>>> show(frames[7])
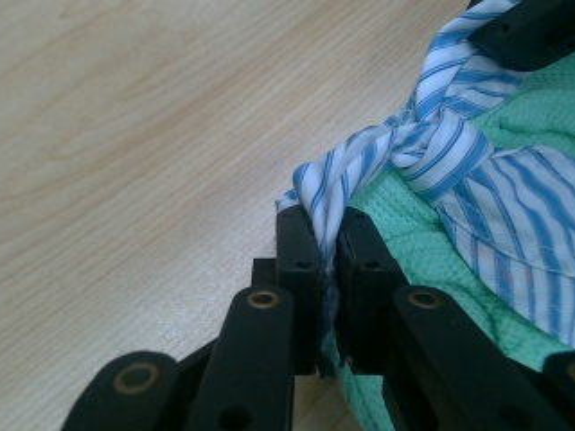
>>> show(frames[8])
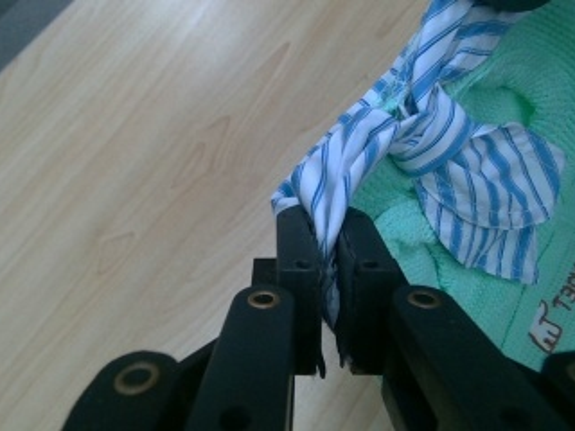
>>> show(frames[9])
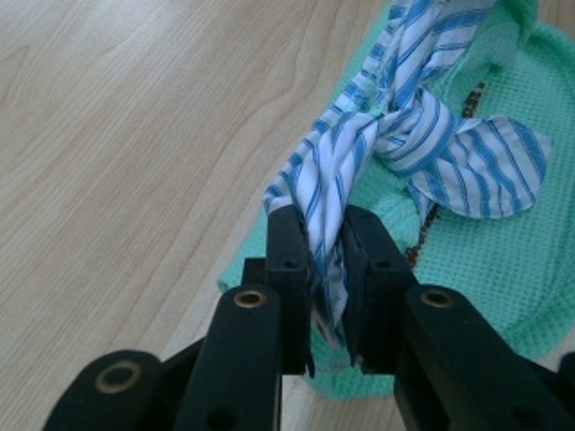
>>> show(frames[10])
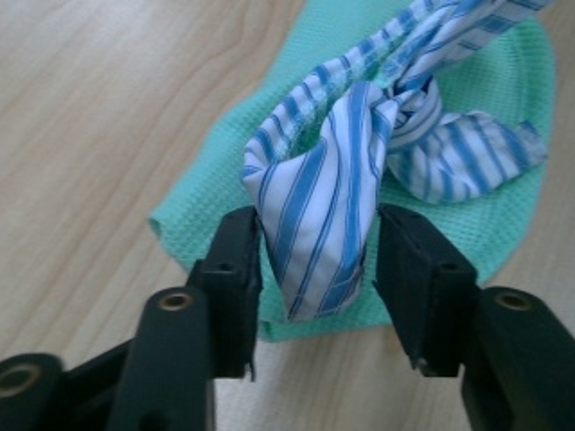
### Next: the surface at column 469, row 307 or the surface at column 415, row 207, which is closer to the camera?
The surface at column 469, row 307.

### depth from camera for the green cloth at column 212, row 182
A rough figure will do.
13 centimetres.

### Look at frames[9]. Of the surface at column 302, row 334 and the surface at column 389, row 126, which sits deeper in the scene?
The surface at column 389, row 126.

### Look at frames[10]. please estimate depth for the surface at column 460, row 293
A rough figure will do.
7 centimetres.

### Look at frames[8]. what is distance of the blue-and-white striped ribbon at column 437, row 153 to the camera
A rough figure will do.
10 centimetres.

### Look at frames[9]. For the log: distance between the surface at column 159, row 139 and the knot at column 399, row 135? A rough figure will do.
13 centimetres.

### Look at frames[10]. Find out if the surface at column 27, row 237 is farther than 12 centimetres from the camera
Yes.

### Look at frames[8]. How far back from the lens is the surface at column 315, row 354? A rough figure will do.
8 centimetres.

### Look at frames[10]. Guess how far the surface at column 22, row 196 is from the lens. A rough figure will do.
17 centimetres.

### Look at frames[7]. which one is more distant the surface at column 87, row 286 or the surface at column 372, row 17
The surface at column 372, row 17.

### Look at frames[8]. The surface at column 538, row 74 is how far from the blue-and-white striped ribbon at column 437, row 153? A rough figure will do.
5 centimetres.

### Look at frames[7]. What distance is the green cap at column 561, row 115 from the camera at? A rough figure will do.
11 centimetres.

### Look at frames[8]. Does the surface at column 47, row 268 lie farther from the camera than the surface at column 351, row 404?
Yes.

